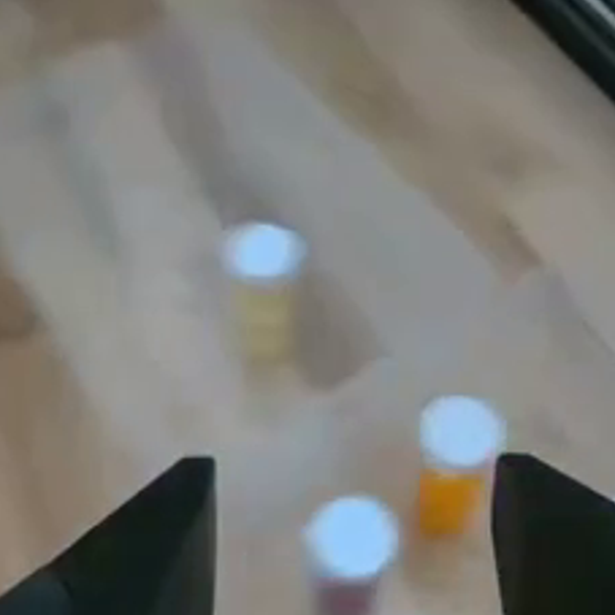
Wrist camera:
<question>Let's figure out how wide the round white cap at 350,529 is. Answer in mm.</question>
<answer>28</answer>
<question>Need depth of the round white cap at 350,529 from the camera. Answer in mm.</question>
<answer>277</answer>
